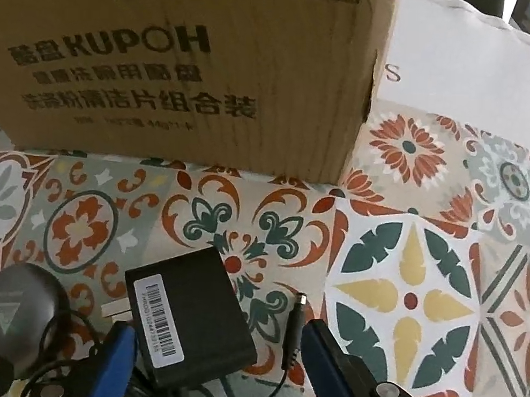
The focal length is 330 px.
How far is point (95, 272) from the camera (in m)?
0.17
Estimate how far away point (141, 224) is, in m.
0.17
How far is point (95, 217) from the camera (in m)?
0.18
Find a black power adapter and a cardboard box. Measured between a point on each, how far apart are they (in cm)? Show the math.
Black power adapter: at (195, 338), depth ~ 11.2 cm
Cardboard box: at (195, 16), depth ~ 9.3 cm
Difference in the image plane ~ 11.0 cm
Depth difference = 11.2 - 9.3 = 1.9 cm
Straight-line distance = sqrt(difference in the image plane**2 + depth difference**2) = sqrt(11.0**2 + 1.9**2) = 11.2 cm
